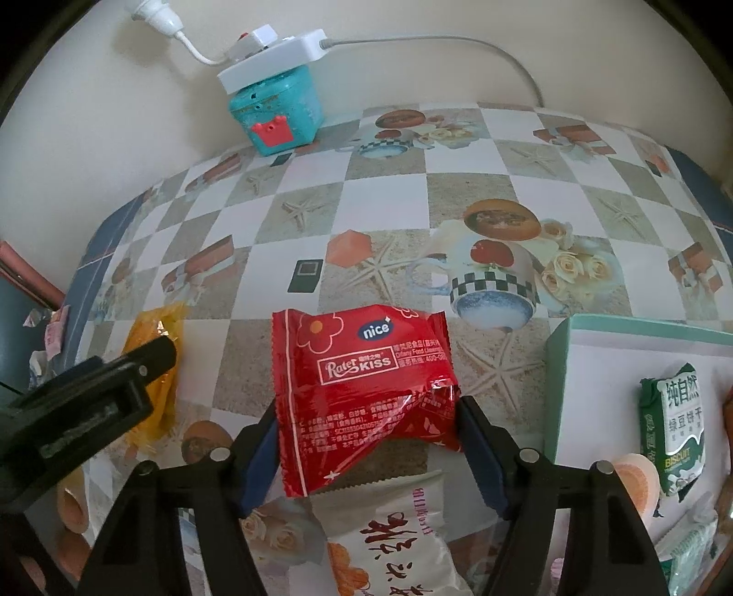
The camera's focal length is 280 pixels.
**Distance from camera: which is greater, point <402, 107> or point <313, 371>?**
point <402, 107>

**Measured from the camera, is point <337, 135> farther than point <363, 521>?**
yes

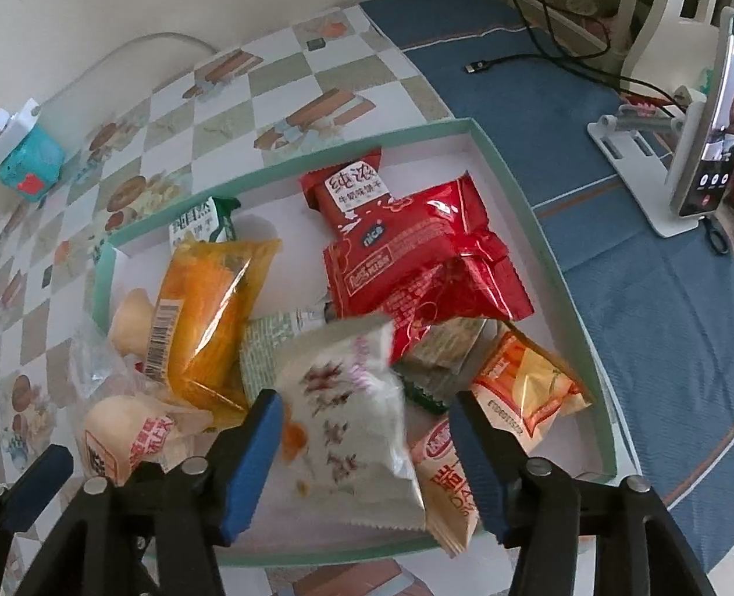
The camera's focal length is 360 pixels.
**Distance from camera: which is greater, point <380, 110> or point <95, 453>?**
point <380, 110>

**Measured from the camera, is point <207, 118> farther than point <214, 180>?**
yes

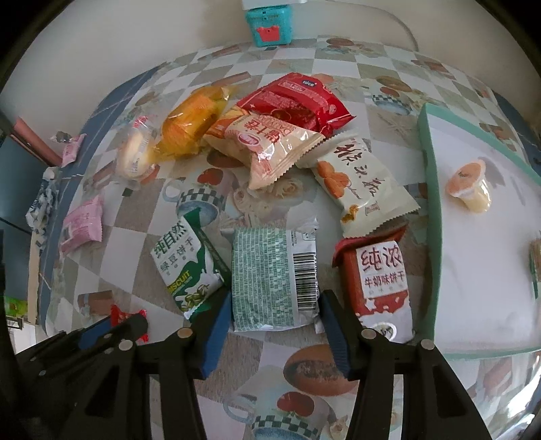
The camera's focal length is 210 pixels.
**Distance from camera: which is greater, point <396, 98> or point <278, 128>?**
point <396, 98>

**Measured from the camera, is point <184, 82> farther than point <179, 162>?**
yes

